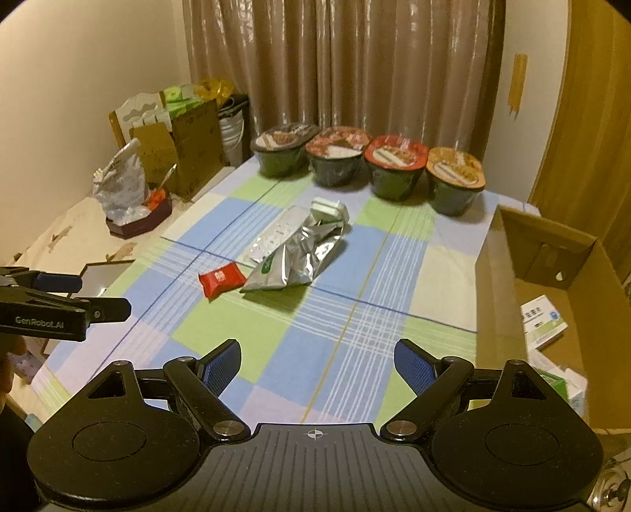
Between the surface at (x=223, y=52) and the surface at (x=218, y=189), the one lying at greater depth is the surface at (x=223, y=52).
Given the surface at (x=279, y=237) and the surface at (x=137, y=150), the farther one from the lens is the surface at (x=137, y=150).
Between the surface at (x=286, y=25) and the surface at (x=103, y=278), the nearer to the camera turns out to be the surface at (x=103, y=278).
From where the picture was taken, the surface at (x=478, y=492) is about 3.5 cm away.
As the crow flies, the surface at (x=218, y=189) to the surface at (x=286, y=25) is 118.8 cm.
